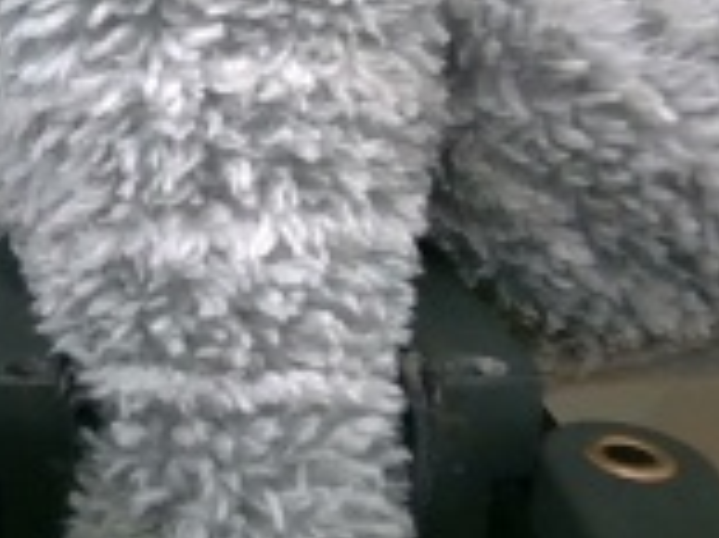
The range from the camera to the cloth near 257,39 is 76 millimeters.
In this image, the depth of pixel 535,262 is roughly 92 millimeters.
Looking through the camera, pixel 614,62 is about 80 millimeters away.
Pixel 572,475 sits 76 millimeters from the camera.
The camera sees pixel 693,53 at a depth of 82 millimeters.
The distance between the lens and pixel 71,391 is 75 millimeters.
